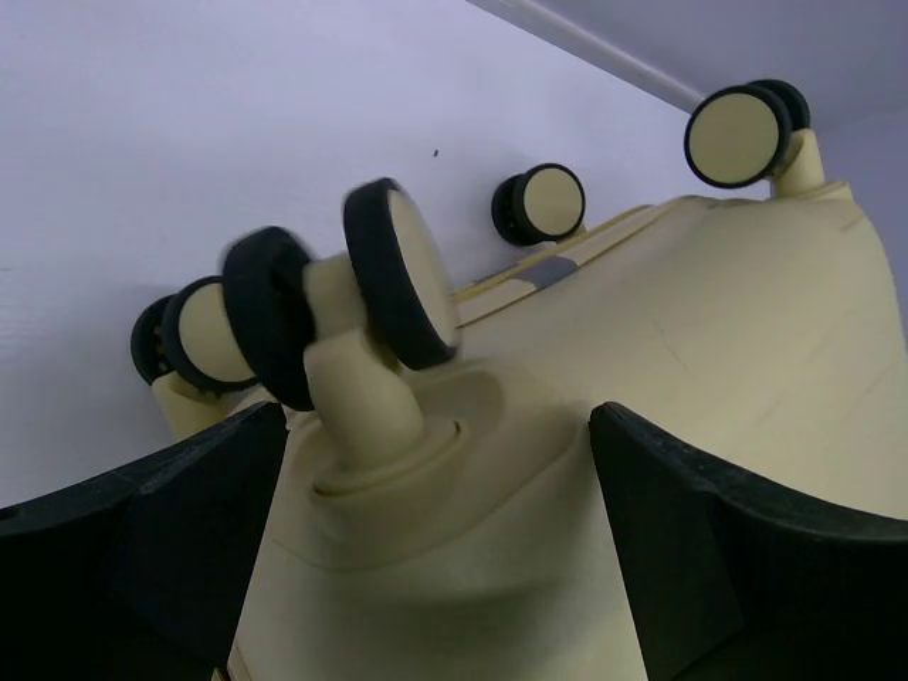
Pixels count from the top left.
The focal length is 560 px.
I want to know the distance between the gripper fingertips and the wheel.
4.1 cm
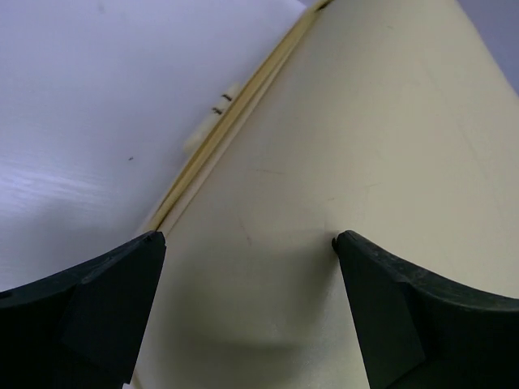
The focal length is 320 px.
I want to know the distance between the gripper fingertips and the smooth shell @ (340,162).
6.5 cm
